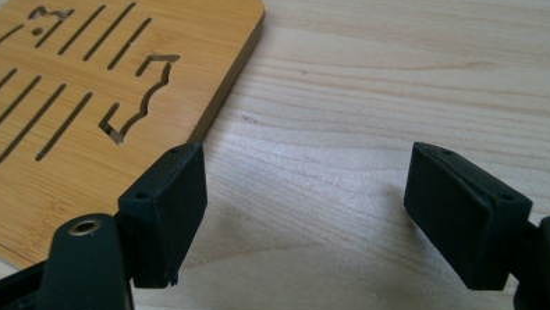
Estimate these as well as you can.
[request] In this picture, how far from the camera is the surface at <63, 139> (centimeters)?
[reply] 12.6 centimeters.
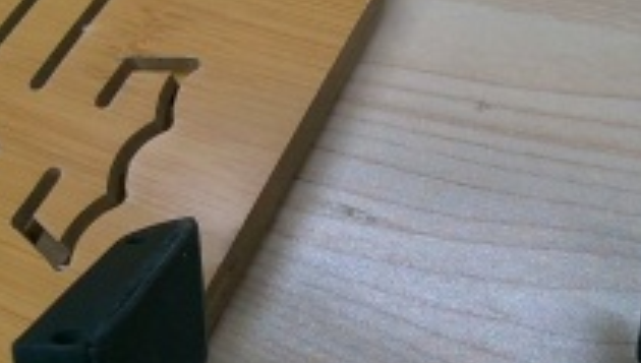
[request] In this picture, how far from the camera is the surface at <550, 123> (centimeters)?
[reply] 12.9 centimeters.
